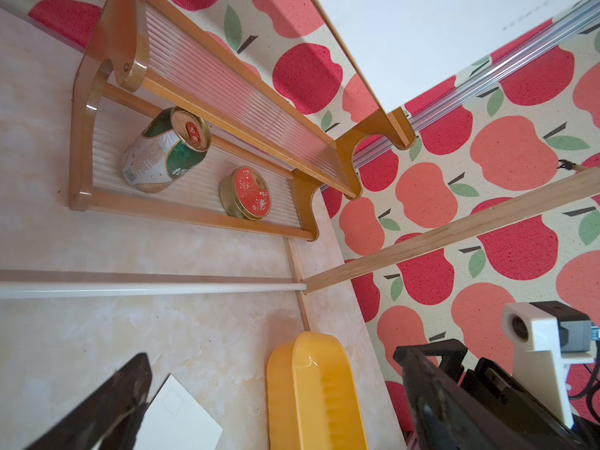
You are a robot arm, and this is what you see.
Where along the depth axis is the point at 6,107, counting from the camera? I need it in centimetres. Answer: 23.1 cm.
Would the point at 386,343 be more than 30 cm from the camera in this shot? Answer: Yes.
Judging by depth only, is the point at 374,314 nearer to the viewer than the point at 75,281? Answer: No.
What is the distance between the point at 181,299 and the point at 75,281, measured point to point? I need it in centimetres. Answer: 11.5 cm.
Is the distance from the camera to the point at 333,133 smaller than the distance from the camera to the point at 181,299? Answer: No.
